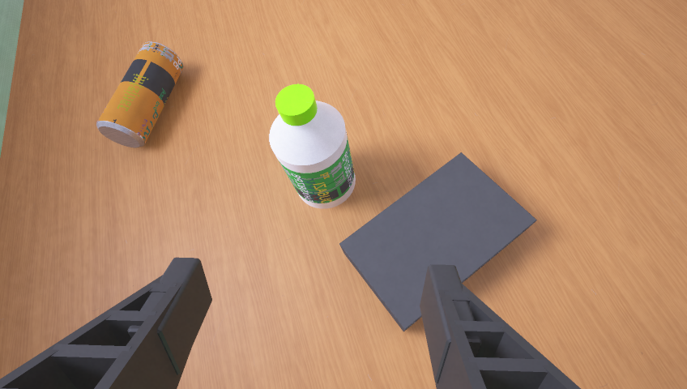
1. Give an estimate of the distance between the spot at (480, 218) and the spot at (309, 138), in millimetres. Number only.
166
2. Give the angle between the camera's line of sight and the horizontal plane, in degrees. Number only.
64
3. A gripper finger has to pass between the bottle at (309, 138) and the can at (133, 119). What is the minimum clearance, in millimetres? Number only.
197
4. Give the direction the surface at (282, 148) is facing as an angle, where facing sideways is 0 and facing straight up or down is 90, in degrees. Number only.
37
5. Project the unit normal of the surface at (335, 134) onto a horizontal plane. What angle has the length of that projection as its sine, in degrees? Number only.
53
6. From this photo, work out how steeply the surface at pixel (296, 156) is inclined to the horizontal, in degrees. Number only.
53
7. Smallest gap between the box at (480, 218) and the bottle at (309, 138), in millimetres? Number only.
46
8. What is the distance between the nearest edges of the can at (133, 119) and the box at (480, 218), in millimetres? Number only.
283
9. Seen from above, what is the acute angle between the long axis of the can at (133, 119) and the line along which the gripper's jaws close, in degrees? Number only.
80
